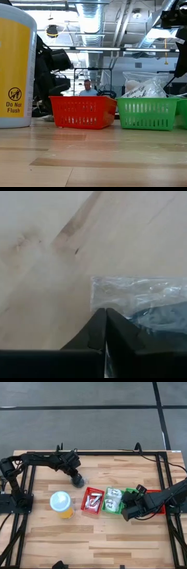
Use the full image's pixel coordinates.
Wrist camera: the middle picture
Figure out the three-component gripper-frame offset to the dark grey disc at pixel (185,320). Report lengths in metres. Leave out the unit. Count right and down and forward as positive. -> (0.054, 0.007, 0.004)
